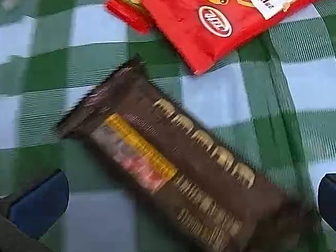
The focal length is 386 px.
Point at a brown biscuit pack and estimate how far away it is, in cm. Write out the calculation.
Pixel: (177, 162)
Endpoints: (155, 210), (217, 137)
Size in the image = √((217 − 155)² + (210 − 137)²) = 96 px
Real size ≈ 4.2 cm
Distance = focal length × real size / size in the image = 386 × 4.2 / 96 = 16.9 cm
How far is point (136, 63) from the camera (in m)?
0.198
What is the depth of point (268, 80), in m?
0.195
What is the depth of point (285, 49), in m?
0.204
